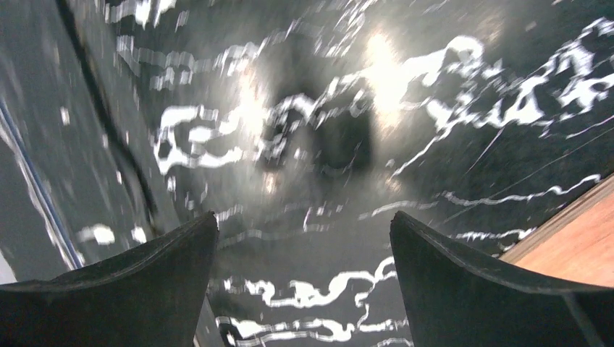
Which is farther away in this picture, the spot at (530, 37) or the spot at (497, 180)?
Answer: spot at (497, 180)
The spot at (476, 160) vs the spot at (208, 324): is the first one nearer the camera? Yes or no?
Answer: yes
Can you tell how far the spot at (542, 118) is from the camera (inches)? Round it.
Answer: 8
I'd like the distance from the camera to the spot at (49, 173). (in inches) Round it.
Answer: 9
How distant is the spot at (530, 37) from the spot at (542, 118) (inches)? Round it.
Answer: 2
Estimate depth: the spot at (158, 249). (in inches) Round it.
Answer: 4
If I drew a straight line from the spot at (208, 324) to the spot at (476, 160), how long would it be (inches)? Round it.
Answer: 10
